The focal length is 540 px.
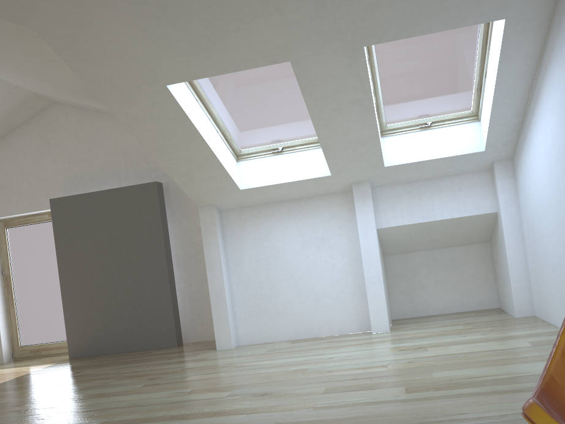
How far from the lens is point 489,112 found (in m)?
5.10

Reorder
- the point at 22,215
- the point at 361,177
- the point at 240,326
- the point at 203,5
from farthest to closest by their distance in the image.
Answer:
the point at 22,215 > the point at 240,326 > the point at 361,177 > the point at 203,5

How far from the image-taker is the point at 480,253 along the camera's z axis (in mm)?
6721

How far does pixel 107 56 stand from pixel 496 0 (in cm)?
288

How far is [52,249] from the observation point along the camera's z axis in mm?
8326

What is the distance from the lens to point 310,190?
6.28 metres

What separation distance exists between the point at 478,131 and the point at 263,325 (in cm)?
328

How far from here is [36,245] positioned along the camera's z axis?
8387 mm

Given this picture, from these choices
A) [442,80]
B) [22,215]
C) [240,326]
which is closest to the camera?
[442,80]

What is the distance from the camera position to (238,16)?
13.0ft

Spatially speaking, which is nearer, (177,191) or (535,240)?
(535,240)

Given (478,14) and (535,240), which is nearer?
(478,14)

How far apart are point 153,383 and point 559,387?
4.03m

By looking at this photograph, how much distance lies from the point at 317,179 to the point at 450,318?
232cm

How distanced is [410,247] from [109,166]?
4390 mm

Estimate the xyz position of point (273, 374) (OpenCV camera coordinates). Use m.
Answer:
(-0.08, 1.36, 4.48)

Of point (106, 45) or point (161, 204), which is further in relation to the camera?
point (161, 204)

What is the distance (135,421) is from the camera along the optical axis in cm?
357

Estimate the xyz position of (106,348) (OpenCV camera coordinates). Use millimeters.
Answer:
(-2401, 1875, 7448)

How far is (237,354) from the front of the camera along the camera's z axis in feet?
19.0

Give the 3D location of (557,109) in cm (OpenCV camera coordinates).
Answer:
(213, -79, 412)

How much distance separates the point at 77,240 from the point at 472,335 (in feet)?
17.8

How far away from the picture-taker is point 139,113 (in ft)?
16.1
